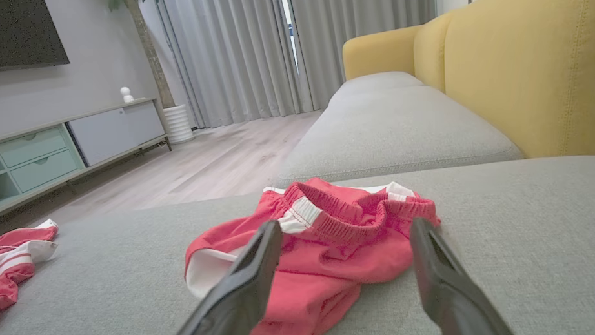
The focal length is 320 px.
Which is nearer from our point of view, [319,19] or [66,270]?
[66,270]

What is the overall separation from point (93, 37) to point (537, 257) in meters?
3.673

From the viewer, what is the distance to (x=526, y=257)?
0.241m

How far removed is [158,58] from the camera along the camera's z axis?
3.761 meters

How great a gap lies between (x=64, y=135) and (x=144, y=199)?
786 millimetres

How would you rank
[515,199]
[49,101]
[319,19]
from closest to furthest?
[515,199], [49,101], [319,19]

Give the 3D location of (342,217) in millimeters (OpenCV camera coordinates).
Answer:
(36, 41, 254)

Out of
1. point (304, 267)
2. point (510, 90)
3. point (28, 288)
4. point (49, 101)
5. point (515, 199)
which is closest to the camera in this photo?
point (304, 267)

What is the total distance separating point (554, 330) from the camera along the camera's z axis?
0.580 ft

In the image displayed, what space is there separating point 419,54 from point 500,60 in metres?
1.682

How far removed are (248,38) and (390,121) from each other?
11.077 feet

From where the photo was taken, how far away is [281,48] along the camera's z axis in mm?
3821

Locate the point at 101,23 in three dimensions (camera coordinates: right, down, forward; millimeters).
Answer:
(-1750, -1286, 3218)

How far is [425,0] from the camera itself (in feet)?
10.958

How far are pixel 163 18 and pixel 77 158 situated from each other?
7.679 feet

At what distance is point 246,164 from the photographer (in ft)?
7.373

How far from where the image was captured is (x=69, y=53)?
2.854 meters

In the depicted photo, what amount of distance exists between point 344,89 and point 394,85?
46.8 centimetres

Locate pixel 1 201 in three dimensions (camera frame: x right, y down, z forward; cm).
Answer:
(-164.6, 19.2, 192.6)

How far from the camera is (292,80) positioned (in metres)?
3.900

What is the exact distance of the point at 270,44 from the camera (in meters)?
3.833

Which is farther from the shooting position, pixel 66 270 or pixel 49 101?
pixel 49 101

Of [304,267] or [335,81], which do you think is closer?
[304,267]
